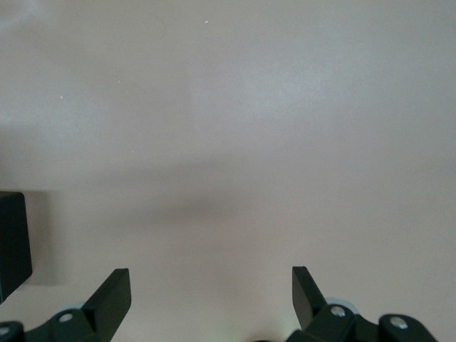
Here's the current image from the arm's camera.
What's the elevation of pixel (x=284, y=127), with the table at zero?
Its height is 0 mm.
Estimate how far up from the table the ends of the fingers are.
I'd estimate 475 mm.
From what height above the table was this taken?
It's 623 mm up.
